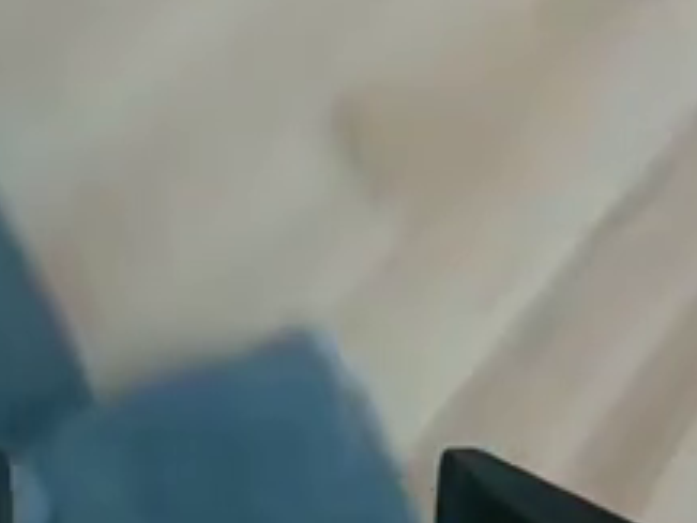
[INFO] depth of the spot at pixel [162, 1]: 305 millimetres
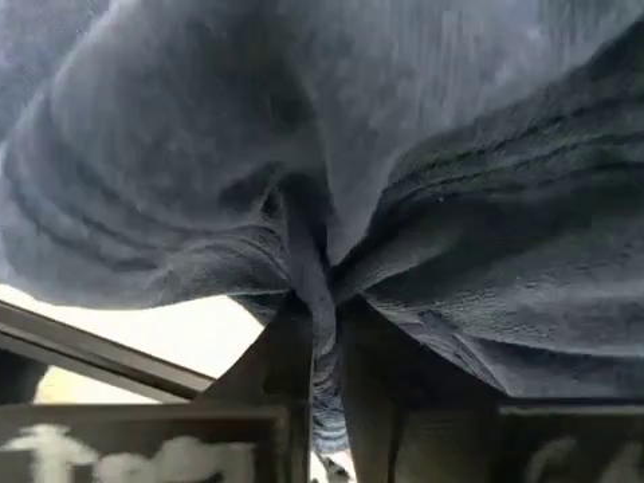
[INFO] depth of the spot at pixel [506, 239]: 106 millimetres
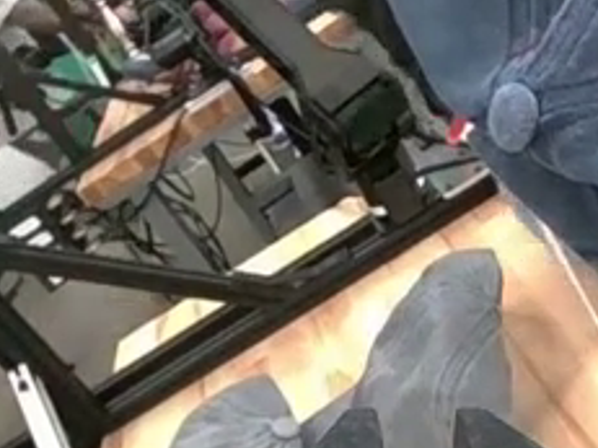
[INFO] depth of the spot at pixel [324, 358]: 708 millimetres
